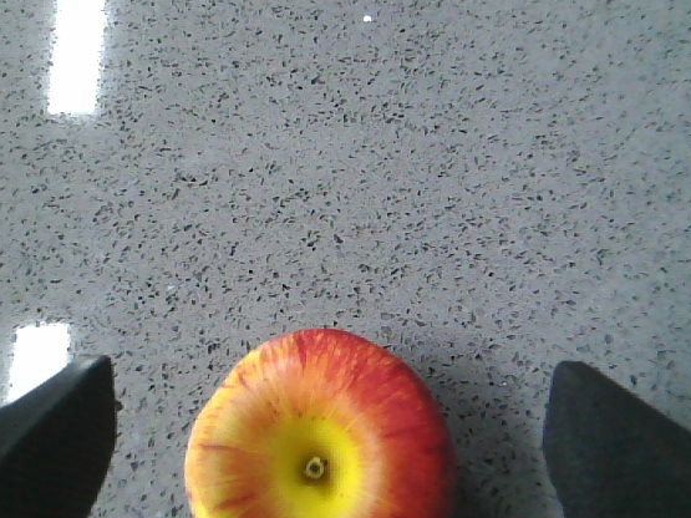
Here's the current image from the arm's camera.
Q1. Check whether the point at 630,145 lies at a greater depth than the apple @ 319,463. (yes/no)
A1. yes

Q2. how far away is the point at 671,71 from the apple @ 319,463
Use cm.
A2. ~21 cm

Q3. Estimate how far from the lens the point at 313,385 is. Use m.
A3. ~0.15 m

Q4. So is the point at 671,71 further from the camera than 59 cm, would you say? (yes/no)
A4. no

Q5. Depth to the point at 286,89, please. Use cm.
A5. ~26 cm

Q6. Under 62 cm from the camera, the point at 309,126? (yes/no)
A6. yes

